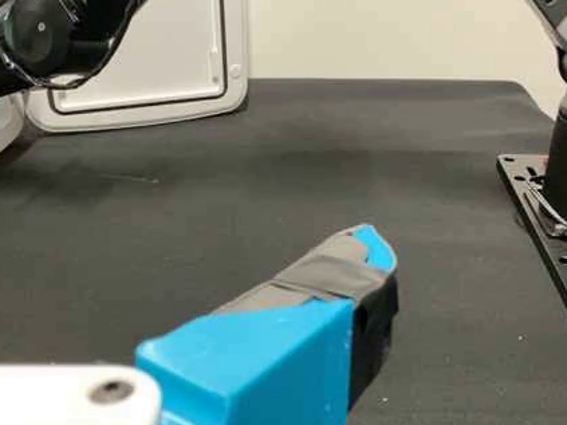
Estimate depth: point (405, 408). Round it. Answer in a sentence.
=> The z-distance from the camera to point (405, 408) is 13 inches.
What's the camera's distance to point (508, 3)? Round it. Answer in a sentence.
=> In camera coordinates, point (508, 3) has a depth of 33 inches.
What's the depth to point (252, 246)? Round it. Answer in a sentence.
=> Point (252, 246) sits 19 inches from the camera.
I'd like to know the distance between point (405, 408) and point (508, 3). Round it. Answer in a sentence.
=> As the crow flies, point (405, 408) to point (508, 3) is 28 inches.
